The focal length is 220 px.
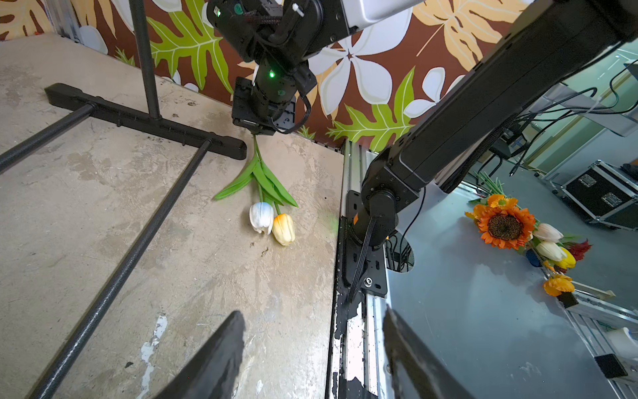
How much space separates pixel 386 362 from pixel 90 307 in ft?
1.098

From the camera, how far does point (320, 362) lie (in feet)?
0.856

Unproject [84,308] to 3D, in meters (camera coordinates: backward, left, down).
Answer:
(-0.221, 0.229, 0.104)

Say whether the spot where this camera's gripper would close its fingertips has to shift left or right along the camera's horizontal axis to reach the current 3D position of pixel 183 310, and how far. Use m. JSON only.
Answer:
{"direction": "left", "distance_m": 0.148}

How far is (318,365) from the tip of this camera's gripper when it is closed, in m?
0.210

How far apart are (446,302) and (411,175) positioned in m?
0.236

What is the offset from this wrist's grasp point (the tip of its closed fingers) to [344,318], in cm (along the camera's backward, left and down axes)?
(-20.7, -3.7, 10.5)

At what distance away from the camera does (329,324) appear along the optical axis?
0.292 metres

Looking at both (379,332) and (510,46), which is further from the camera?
(379,332)

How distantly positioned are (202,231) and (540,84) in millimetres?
395

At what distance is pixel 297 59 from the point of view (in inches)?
9.41

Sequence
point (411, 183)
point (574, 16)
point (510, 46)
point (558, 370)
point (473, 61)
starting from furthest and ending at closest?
point (473, 61)
point (558, 370)
point (411, 183)
point (510, 46)
point (574, 16)

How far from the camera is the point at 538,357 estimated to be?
36.5cm

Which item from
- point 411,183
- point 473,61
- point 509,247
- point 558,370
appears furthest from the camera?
point 509,247

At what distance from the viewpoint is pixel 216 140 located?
41.1cm

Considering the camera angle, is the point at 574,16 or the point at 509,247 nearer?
the point at 574,16

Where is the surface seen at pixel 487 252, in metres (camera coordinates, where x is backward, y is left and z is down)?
(-0.504, -0.386, 0.120)

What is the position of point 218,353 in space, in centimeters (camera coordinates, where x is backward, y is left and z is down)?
(-7.0, 3.1, 4.7)

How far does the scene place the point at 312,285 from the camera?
12.55 inches

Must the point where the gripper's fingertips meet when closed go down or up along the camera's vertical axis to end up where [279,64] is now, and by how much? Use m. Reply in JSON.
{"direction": "up", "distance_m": 0.194}

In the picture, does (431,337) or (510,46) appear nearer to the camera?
(510,46)

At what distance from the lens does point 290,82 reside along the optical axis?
0.271m

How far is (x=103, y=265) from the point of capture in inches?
9.80

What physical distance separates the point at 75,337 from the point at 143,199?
170 mm

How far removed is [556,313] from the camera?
17.68 inches

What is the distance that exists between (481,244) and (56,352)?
69.1cm
